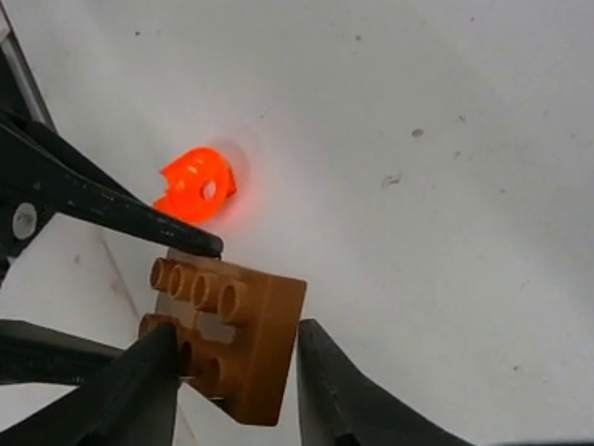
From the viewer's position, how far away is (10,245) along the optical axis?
1.614ft

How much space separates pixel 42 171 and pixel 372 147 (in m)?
0.219

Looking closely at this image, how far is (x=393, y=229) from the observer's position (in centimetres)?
32.4

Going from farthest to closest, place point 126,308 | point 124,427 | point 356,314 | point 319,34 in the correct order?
1. point 126,308
2. point 319,34
3. point 356,314
4. point 124,427

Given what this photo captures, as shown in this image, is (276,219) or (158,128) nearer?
(276,219)

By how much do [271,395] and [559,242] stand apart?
0.629 feet

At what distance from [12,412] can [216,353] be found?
0.385 meters

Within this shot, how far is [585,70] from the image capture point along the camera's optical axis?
0.290m

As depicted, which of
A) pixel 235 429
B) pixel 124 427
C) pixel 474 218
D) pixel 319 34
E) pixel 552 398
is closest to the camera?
pixel 124 427

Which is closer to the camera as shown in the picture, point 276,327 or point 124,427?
point 124,427

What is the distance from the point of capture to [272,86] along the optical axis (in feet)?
1.261

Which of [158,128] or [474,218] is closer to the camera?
[474,218]

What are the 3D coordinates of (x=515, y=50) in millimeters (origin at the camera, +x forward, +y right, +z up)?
(309, 103, 81)

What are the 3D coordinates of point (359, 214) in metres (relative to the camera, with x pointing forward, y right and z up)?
(0.336, 0.032, 0.004)

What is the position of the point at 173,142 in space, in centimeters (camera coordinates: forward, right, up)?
(42.1, -8.2, 5.3)

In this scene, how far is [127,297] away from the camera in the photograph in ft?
1.361

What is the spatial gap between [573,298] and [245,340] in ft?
0.618

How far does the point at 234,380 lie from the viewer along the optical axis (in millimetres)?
133

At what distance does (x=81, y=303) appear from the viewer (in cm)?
43.7

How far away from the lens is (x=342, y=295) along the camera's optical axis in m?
0.331

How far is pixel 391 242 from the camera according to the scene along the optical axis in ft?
1.059

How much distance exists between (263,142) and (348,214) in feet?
0.248

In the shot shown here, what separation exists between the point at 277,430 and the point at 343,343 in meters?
0.061
